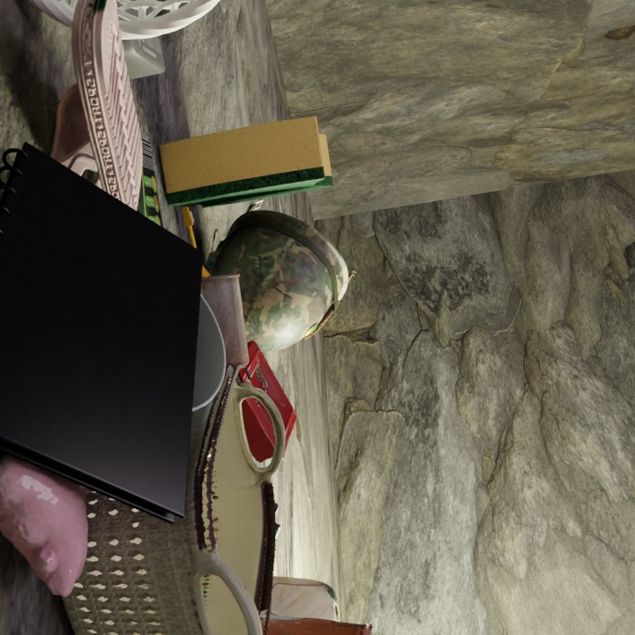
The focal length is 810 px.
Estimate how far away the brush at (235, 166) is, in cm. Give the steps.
Edges: (162, 178), (329, 151)
Physical size parallel to the image plane ≈ 22.5 cm
Size in the image = √((329 - 162)² + (178 - 151)²) = 169 px
Distance from the camera = focal length · physical size / size in the image = 810 · 22.5 / 169 = 107.8 cm
